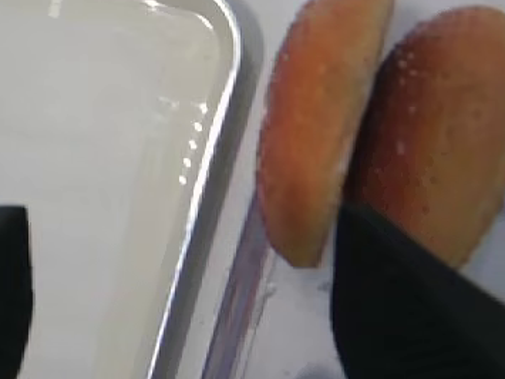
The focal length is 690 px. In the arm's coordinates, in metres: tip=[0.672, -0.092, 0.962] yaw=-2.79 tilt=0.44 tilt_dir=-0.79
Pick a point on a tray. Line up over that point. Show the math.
Tray: pixel (215, 116)
Where the gripper would land: (256, 177)
Gap right in the picture ≈ -0.017 m
Gap up in the picture ≈ 0.024 m
Picture right, in the arm's axes = (cos(yaw), sin(yaw)) = (cos(-2.79), sin(-2.79)) = (-0.939, -0.344)
Picture up, in the arm's axes = (-sin(yaw), cos(yaw)) = (0.344, -0.939)
Move = gap right × picture right + gap up × picture up = -0.017 × (-0.939, -0.344) + 0.024 × (0.344, -0.939) = (0.024, -0.017) m
Goal = tip + move = (0.672, -0.092) + (0.024, -0.017) = (0.696, -0.109) m
Length of the move = √(0.024² + (-0.017)²) = 0.029 m
Lined up before moving (within 0.02 m)? 0.029 ≥ 0.02, so no
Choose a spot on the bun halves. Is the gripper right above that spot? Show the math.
Bun halves: pixel (393, 137)
Where the gripper would land: (256, 177)
Gap right in the picture ≈ 0.045 m
Gap up in the picture ≈ 0.019 m
Picture right, in the arm's axes = (cos(yaw), sin(yaw)) = (cos(-2.79), sin(-2.79)) = (-0.939, -0.344)
Picture up, in the arm's axes = (-sin(yaw), cos(yaw)) = (0.344, -0.939)
Move = gap right × picture right + gap up × picture up = 0.045 × (-0.939, -0.344) + 0.019 × (0.344, -0.939) = (-0.036, -0.033) m
Goal = tip + move = (0.672, -0.092) + (-0.036, -0.033) = (0.636, -0.125) m
Length of the move = √((-0.036)² + (-0.033)²) = 0.049 m
Lined up (within 0.02 m)? 0.049 ≥ 0.02, so no
